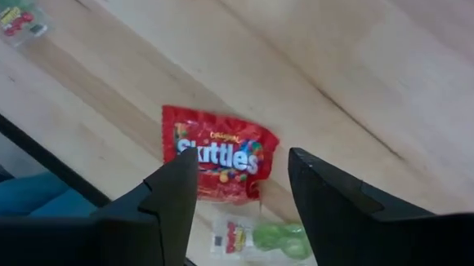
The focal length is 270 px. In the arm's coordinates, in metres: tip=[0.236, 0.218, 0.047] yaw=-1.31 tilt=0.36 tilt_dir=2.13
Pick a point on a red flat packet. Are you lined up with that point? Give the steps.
Red flat packet: pixel (220, 153)
Going straight down, the gripper lands at: (273, 113)
Offset right in the image ≈ -0.027 m
Offset up in the image ≈ -0.025 m
Image right, in the arm's axes = (cos(yaw), sin(yaw)) = (cos(-1.31), sin(-1.31)) = (0.258, -0.966)
Image up, in the arm's axes = (-sin(yaw), cos(yaw)) = (0.966, 0.258)
Move = offset right × image right + offset up × image up = -0.027 × (0.258, -0.966) + (-0.025) × (0.966, 0.258) = (-0.031, 0.020) m
Goal = tip + move = (0.236, 0.218) + (-0.031, 0.020) = (0.205, 0.238) m
Length of the move = √((-0.031)² + 0.020²) = 0.037 m
Lined up (within 0.02 m)? 0.037 ≥ 0.02, so no
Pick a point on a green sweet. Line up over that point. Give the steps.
Green sweet: pixel (271, 237)
Going straight down, the gripper lands at: (273, 113)
Offset right in the image ≈ 0.007 m
Offset up in the image ≈ -0.094 m
Image right, in the arm's axes = (cos(yaw), sin(yaw)) = (cos(-1.31), sin(-1.31)) = (0.258, -0.966)
Image up, in the arm's axes = (-sin(yaw), cos(yaw)) = (0.966, 0.258)
Move = offset right × image right + offset up × image up = 0.007 × (0.258, -0.966) + (-0.094) × (0.966, 0.258) = (-0.089, -0.031) m
Goal = tip + move = (0.236, 0.218) + (-0.089, -0.031) = (0.147, 0.187) m
Length of the move = √((-0.089)² + (-0.031)²) = 0.094 m
Lined up before the move (within 0.02 m)? 0.094 ≥ 0.02, so no
